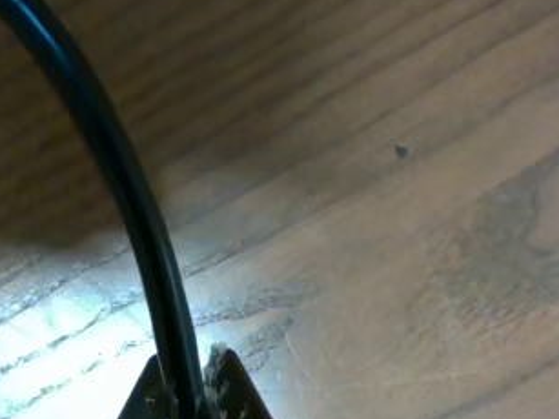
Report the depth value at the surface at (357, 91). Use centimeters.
It's 14 cm away.
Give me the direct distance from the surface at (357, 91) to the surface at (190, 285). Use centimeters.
It comes to 6 cm.
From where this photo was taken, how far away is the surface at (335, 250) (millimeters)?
It's roughly 144 mm from the lens.
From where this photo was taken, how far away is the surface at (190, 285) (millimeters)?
Close to 133 mm.
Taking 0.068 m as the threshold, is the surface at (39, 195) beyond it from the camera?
yes
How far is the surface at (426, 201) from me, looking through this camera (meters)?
I'd say 0.15 m.
